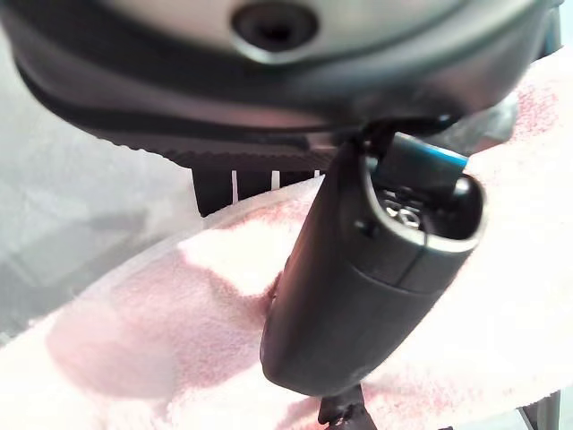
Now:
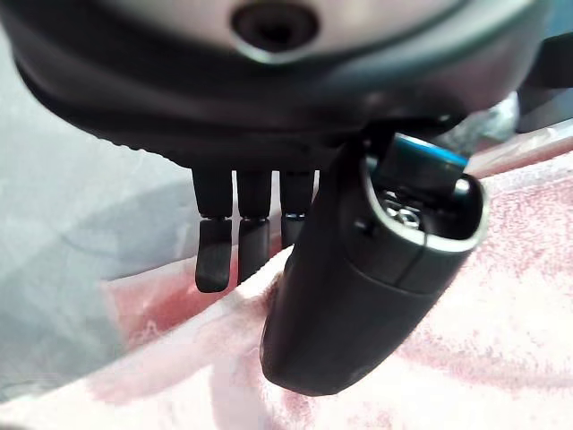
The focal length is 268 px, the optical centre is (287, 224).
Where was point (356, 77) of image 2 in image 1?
on the gripper
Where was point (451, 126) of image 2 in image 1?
on the gripper
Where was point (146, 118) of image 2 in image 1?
on the gripper
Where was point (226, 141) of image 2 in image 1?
on the gripper
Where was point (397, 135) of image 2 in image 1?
on the gripper
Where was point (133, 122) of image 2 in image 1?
on the gripper
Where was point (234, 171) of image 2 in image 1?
on the gripper
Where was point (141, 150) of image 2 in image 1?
on the gripper
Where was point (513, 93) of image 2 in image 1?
on the gripper
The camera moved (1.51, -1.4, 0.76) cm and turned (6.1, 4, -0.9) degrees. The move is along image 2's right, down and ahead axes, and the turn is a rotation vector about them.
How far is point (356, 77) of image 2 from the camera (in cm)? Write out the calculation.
Match in image 1: it moves with the camera, so can't triangulate
Depth by eye ≈ 4.4 cm
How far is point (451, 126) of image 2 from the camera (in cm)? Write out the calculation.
Match in image 1: it moves with the camera, so can't triangulate
Depth by eye ≈ 5.9 cm
